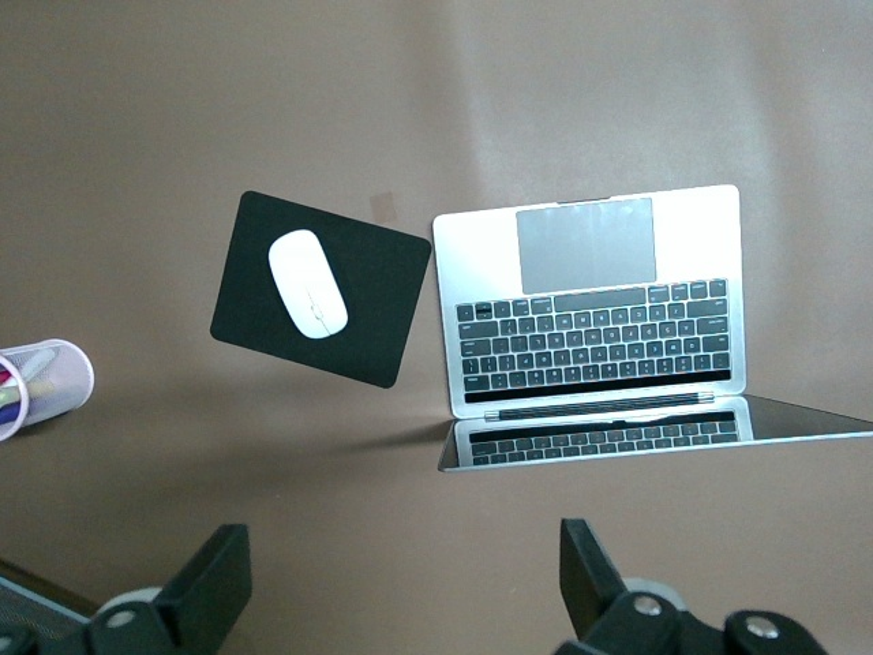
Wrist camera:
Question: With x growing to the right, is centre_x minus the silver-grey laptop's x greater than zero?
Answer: no

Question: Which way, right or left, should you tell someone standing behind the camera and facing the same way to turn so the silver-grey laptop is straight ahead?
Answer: right

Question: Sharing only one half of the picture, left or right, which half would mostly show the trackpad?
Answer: right

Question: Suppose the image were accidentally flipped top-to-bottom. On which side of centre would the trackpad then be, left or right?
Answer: right

